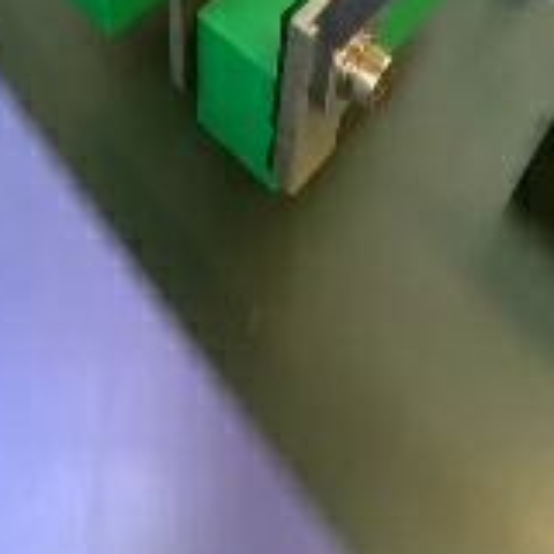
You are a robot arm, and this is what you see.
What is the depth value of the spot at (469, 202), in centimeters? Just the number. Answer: 18.3
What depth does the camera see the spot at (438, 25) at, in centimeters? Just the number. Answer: 21.8
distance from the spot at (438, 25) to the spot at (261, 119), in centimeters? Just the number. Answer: 11.2
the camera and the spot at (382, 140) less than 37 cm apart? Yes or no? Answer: Yes
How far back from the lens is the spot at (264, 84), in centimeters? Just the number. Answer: 13.4
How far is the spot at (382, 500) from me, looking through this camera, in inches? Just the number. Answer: 5.6
